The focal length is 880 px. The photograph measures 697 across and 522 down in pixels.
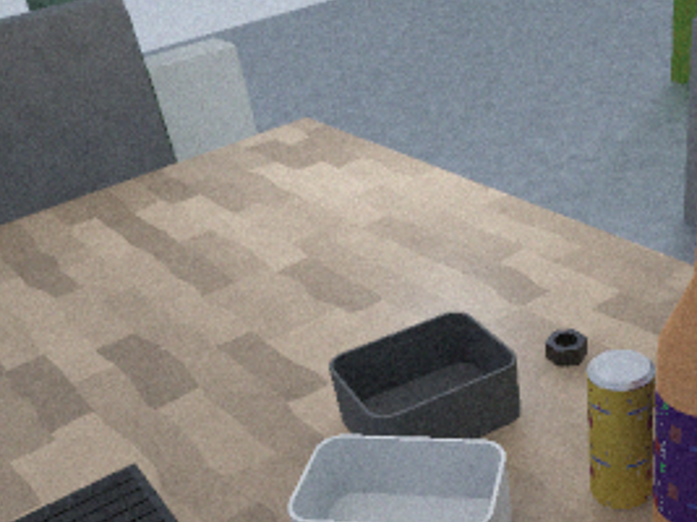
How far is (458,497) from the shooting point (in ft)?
2.446

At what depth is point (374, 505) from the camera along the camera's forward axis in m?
0.758

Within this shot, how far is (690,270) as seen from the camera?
3.328 ft

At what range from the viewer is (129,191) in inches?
59.76

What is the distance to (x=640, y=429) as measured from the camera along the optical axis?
654mm

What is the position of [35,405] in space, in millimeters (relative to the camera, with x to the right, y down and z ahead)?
(-333, 160, 1005)

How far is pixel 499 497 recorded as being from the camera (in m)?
0.661

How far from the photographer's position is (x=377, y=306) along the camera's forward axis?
1065mm

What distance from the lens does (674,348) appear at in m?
0.561

